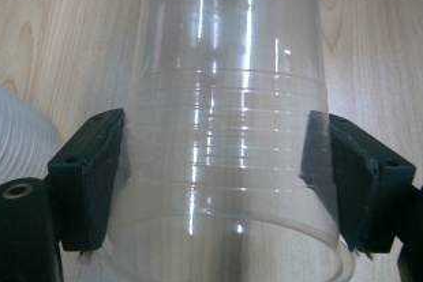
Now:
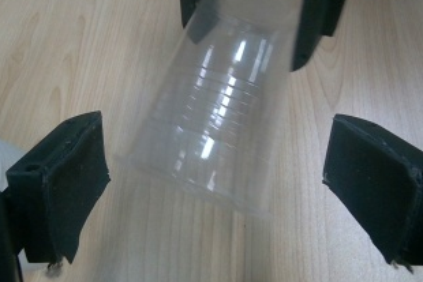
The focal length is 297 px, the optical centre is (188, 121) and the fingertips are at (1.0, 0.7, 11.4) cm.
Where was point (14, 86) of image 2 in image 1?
out of view
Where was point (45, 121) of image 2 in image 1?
[15, 60]
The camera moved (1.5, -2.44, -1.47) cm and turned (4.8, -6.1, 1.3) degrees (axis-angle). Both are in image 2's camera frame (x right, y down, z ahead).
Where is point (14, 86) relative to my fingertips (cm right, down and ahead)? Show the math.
In image 1: out of view, so can't triangulate
Estimated depth ≈ 27.7 cm
Right of the camera ≈ -16.4 cm
Down from the camera ≈ -3.3 cm
From the fingertips = (right, down, depth) − fingertips = (-16.4, -3.3, 27.7) − (1.0, 0.7, 11.4) = (-17.4, -4.0, 16.3) cm
Between the fingers? no
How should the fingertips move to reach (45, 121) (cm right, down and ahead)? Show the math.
In image 1: (15, 60)
Lens distortion: small
Without the rotation = (15, 60) rotated by (-4.8, 6.1, -1.3) degrees = (56, 91)
Shift in y = 91 − 121 = -30 px
Pixels from centre = 91 − 121 = -30 px
Depth = (focal length × move down − pixels from centre × move ahead) / shift = (297 × (-2.44) − (-30) × (-1.47)) / (-30) = (-724.68 − 44.1) / (-30) = -768.78 / (-30) = 25.6 cm
Right of the camera = (x − centre x) × depth / focal length = (45 − 188) × 25.6 / 297 = -12.3 cm
Down from the camera = (y − centre y) × depth / focal length = (121 − 121) × 25.6 / 297 = 0.0 cm
From the fingertips = (right, down, depth) − fingertips = (-12.3, 0.0, 25.6) − (1.0, 0.7, 11.4) = (-13.3, -0.7, 14.2) cm
Between the fingers? no
